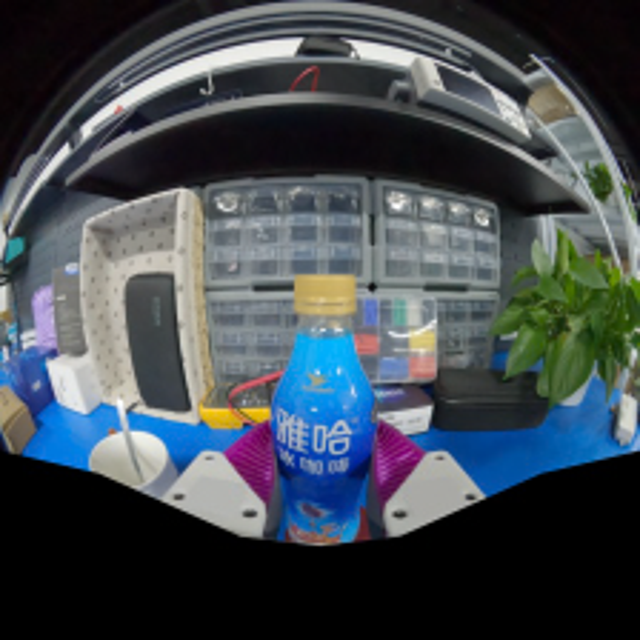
Depth check: which is nearer the camera, point (450, 384) or point (207, 264)?
Point (450, 384) is closest.
Estimate how far point (207, 264) lies from point (490, 444) in the physical scene. Report lengths in inches.
Estimated: 20.2 in.
Report the point-to-point distance between point (515, 392) and point (450, 384). Report lengths in inches.
Around 4.3 in, point to point.
How far is point (515, 392) from where the picture was taken, in inches?
I'd say 10.4 in.
So is point (490, 444) further from the camera than 20 in, would you say? (yes/no)
no
